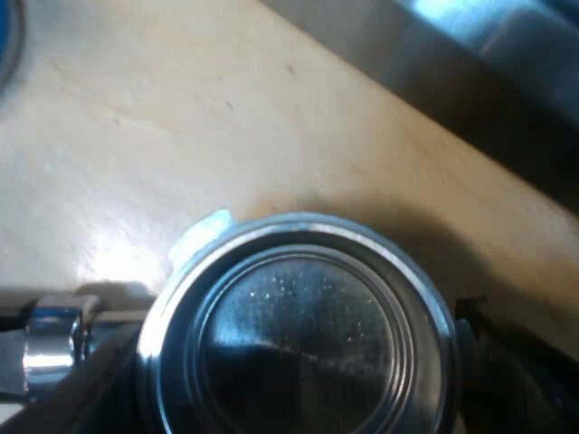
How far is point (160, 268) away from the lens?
148mm

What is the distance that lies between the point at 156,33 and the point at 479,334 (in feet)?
0.36

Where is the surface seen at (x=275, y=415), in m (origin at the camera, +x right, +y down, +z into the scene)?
(-0.005, 0.039, 0.116)

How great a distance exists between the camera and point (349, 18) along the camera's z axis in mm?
108

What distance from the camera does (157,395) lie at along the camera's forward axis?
3.86 inches

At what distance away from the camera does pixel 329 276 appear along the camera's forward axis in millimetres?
120

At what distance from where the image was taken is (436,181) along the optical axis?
0.14 meters

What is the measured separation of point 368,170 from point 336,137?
0.01 m

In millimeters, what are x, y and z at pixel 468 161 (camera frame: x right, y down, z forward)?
(44, -17, 143)

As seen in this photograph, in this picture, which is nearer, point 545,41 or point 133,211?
point 545,41

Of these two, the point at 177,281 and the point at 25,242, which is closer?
the point at 177,281

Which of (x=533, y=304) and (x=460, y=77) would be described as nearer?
(x=460, y=77)

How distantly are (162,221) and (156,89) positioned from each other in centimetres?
3.5

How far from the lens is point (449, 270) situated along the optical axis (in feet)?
0.47

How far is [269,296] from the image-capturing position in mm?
119

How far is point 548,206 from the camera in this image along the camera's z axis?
5.58 inches

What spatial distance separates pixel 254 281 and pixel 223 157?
42 mm

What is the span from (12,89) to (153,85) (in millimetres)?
38

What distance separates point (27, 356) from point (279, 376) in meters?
0.06

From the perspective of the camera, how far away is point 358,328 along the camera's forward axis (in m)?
0.12

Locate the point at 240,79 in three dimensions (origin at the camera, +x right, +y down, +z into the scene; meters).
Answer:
(-0.015, -0.039, 0.145)
